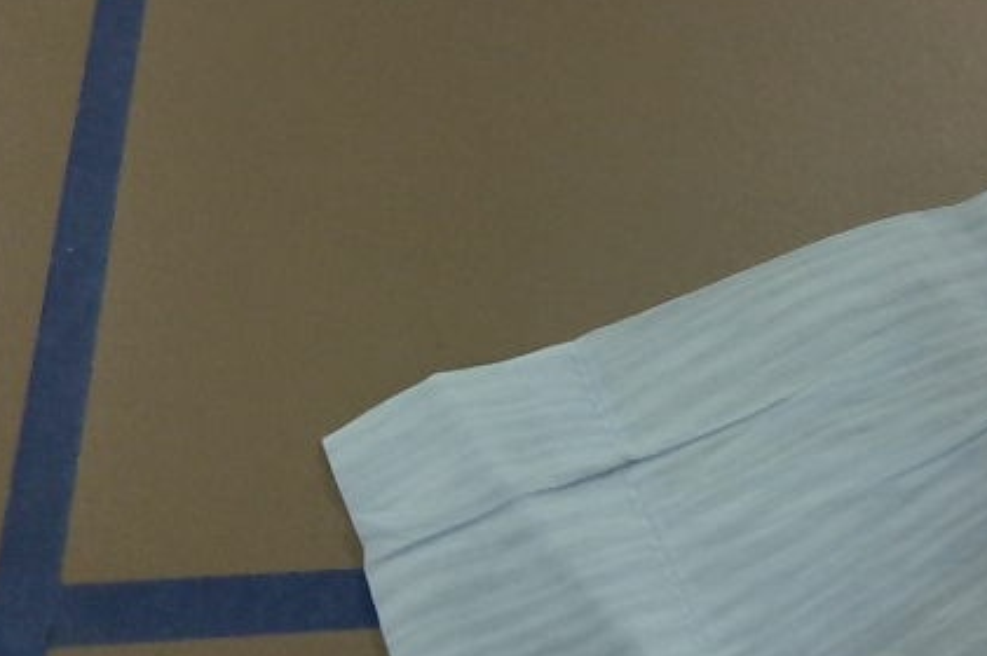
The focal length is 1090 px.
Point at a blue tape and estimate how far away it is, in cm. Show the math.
Location: (268, 600)
Edges: (58, 617), (369, 597)
Size in pixels = √((369 − 58)² + (617 − 597)²) = 312 px
True size ≈ 4.7 cm
Depth = focal length × true size ÷ size in pixels = 1090 × 4.7 ÷ 312 = 16.4 cm
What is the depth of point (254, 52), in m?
0.23
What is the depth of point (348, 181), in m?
0.22
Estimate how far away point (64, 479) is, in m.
0.18
